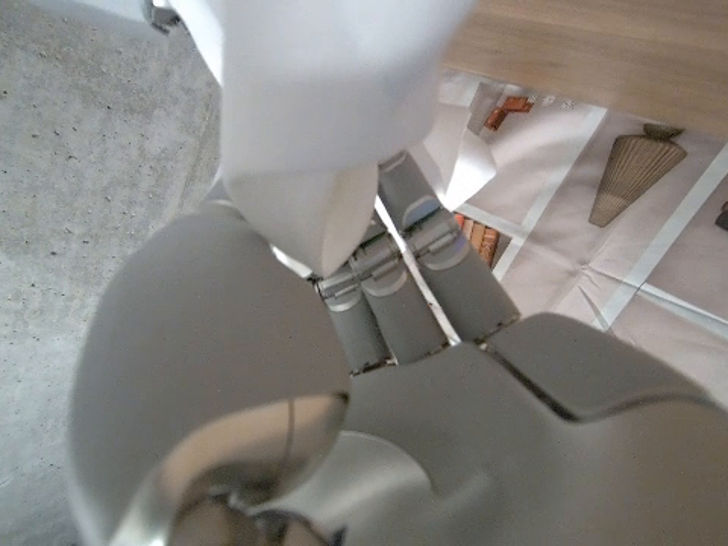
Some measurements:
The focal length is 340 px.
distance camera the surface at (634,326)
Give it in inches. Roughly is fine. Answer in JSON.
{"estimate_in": 20}

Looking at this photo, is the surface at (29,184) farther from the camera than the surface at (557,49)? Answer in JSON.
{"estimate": true}

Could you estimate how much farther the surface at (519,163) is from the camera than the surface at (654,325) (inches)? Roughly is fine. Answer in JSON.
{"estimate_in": 3}

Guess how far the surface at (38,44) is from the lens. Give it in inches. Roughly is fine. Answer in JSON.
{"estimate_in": 19}

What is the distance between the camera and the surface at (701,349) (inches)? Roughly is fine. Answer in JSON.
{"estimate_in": 18}

